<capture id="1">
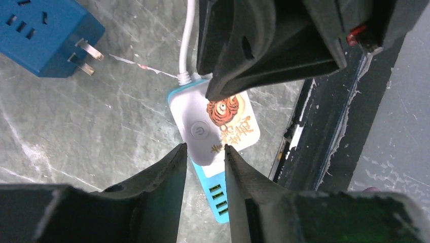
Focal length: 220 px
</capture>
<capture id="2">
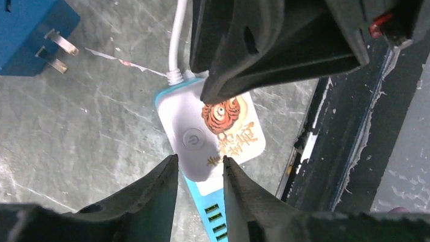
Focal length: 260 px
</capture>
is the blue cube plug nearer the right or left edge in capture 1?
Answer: left
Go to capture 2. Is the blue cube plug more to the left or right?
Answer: left
